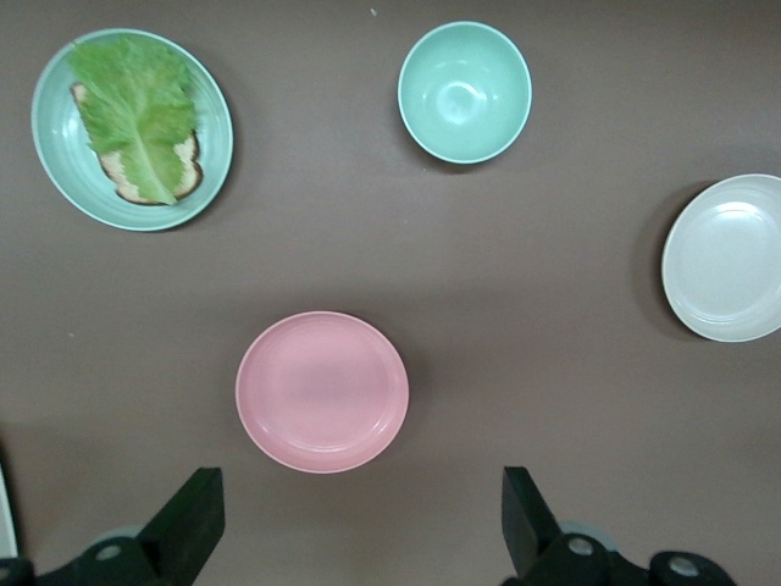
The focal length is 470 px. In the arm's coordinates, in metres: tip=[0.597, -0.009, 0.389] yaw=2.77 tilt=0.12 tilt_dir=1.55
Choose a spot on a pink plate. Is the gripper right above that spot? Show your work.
Pink plate: pixel (321, 391)
Where the gripper would land: (370, 283)
Offset right in the picture ≈ -0.063 m
Offset up in the picture ≈ -0.128 m
Picture right, in the arm's axes = (cos(yaw), sin(yaw)) = (cos(2.77), sin(2.77)) = (-0.932, 0.363)
Picture up, in the arm's axes = (-sin(yaw), cos(yaw)) = (-0.363, -0.932)
Move = offset right × picture right + offset up × picture up = -0.063 × (-0.932, 0.363) + (-0.128) × (-0.363, -0.932) = (0.105, 0.096) m
Target = tip + move = (0.597, -0.009) + (0.105, 0.096) = (0.702, 0.087) m
Distance to move = √(0.105² + 0.096²) = 0.142 m
Lined up (within 0.02 m)? 0.142 ≥ 0.02, so no
